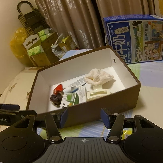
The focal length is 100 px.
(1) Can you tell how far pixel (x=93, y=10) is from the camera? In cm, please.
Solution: 113.7 cm
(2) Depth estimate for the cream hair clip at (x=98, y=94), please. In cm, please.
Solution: 35.0 cm
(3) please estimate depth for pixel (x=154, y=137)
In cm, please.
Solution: 4.6 cm
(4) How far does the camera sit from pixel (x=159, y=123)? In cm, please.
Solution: 21.7 cm
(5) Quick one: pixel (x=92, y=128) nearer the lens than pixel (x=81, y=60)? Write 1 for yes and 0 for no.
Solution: 1
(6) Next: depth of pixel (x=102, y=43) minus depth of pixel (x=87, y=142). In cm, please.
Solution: 143.1 cm
